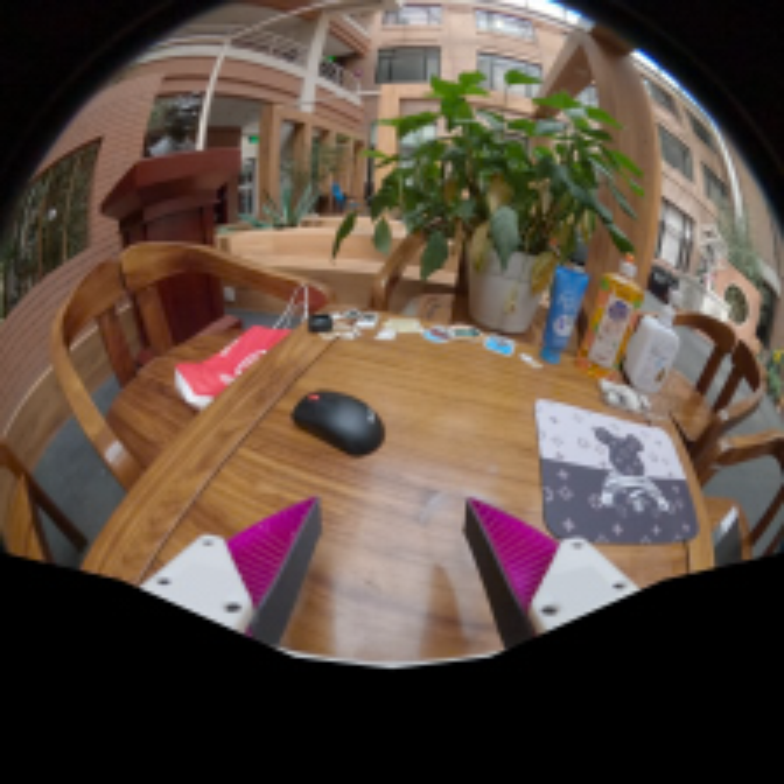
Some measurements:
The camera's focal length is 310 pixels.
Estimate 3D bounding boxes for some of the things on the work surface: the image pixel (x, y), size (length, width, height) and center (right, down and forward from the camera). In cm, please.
black computer mouse: [341, 421]; [9.3, 4.6, 2.9]; [-5.3, 3.1, 30.3] cm

